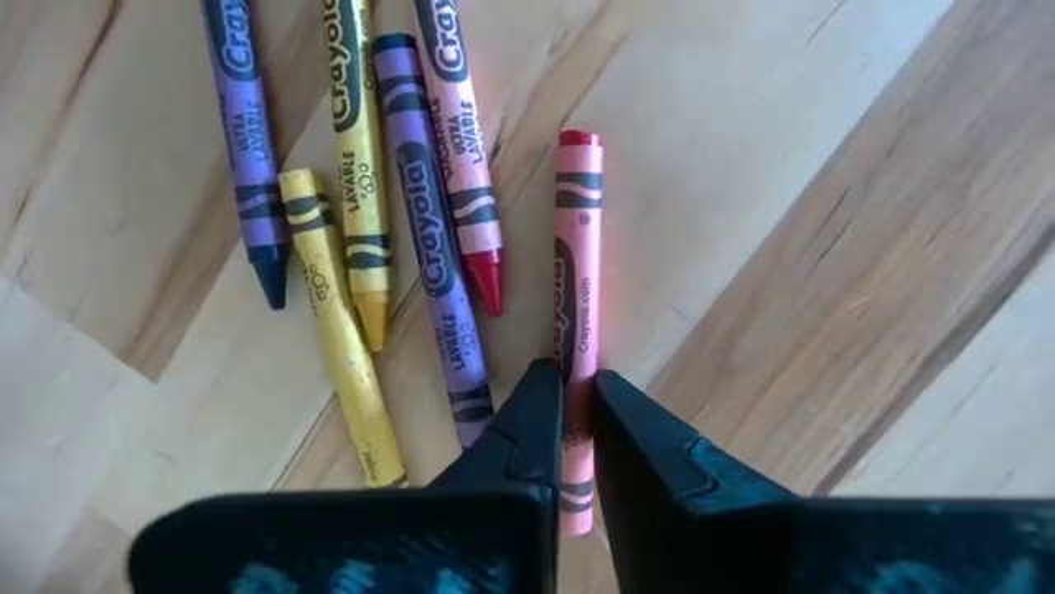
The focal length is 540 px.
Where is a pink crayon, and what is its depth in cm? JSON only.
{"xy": [581, 154], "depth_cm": 8.7}
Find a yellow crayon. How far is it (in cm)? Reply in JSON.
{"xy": [353, 33], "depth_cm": 8.6}
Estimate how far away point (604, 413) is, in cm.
8.8
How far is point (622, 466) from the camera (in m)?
0.079
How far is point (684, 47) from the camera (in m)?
0.087
